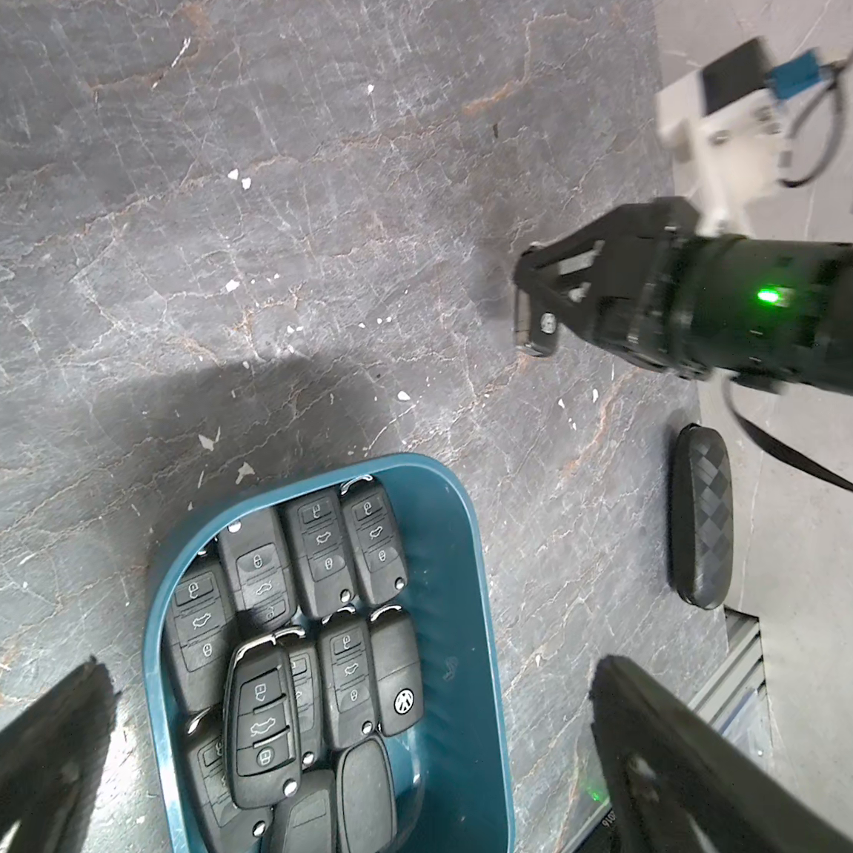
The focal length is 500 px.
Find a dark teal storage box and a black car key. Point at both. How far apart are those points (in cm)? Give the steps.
Dark teal storage box: at (450, 754), depth: about 29.4 cm
Black car key: at (262, 730), depth: about 22.2 cm
Gap in the image plane: about 11.3 cm
Depth gap = 29.4 - 22.2 = 7.2 cm
Distance = sqrt(gap in the image plane^2 + depth gap^2) = sqrt(11.3^2 + 7.2^2) = 13.4 cm
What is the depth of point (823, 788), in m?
0.588
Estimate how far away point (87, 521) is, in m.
0.220
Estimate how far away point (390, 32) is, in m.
0.311
